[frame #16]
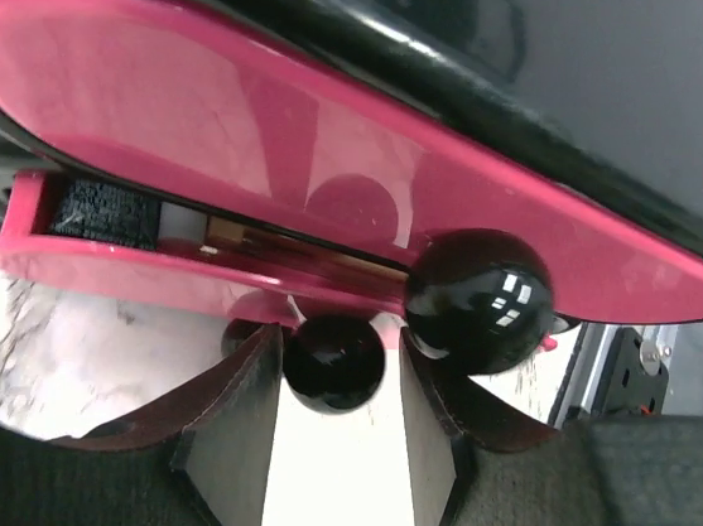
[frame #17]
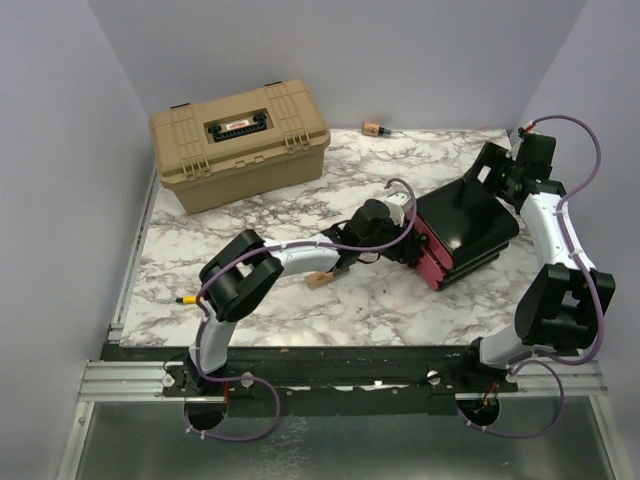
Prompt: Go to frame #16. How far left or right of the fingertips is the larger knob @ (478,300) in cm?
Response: right by 3 centimetres

